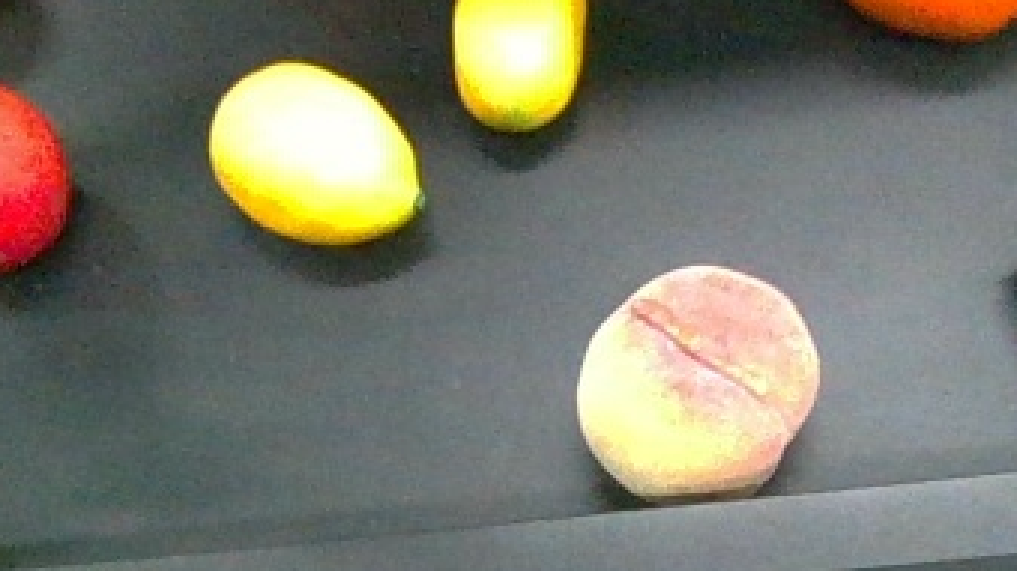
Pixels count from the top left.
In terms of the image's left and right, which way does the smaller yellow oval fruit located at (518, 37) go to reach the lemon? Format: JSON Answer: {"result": "left"}
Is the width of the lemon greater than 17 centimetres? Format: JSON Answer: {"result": false}
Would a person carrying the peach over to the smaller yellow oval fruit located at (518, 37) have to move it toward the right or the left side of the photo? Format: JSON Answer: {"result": "left"}
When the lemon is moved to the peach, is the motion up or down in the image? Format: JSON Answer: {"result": "down"}
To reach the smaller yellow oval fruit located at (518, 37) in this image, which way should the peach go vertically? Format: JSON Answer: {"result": "up"}
